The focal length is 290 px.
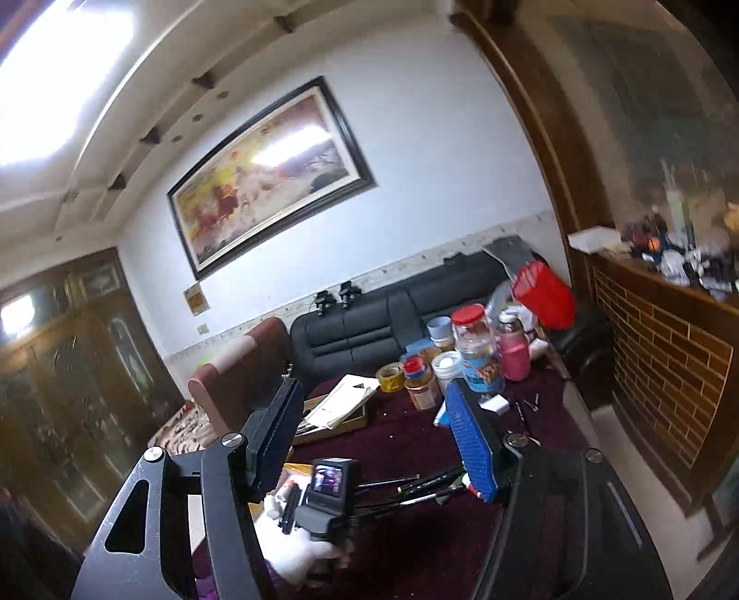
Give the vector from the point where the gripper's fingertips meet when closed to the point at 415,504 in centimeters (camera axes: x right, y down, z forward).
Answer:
(8.3, 32.7, 31.5)

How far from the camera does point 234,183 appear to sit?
6.618 feet

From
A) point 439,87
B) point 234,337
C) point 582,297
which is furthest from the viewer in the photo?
point 234,337

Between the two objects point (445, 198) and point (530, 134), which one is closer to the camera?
point (530, 134)

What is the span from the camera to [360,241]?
1959mm

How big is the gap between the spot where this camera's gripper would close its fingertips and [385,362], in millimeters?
1636

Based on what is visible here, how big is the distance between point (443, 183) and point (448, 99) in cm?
65.3

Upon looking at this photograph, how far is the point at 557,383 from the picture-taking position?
1.771ft

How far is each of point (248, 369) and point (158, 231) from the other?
2.03 m

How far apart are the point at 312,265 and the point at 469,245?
3.744 feet

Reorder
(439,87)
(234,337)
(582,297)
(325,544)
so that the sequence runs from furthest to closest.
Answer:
(234,337)
(439,87)
(582,297)
(325,544)

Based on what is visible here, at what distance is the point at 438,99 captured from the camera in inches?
59.84

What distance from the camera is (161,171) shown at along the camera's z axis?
6.982ft

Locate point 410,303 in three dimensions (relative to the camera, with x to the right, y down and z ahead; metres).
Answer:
(0.248, -0.058, 1.780)

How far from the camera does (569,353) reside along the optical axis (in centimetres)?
101.2

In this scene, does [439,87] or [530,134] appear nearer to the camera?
[530,134]

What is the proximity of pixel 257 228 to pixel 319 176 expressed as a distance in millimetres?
662

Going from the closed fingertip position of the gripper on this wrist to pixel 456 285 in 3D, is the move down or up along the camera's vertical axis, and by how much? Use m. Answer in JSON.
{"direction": "up", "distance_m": 0.200}

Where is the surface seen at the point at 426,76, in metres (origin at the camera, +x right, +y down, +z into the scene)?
(0.395, -1.678, 1.473)

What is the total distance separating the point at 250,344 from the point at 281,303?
19.88 inches

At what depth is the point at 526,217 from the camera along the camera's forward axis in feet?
5.41

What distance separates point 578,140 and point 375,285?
165.1 cm

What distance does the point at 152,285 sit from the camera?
2.58m

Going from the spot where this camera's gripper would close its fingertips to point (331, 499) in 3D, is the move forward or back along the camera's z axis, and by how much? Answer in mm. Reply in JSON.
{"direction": "forward", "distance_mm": 205}

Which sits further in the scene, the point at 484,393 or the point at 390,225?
the point at 390,225

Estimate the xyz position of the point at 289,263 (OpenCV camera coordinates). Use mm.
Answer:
(-630, -376, 2122)

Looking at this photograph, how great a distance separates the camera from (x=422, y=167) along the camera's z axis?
171.1 cm
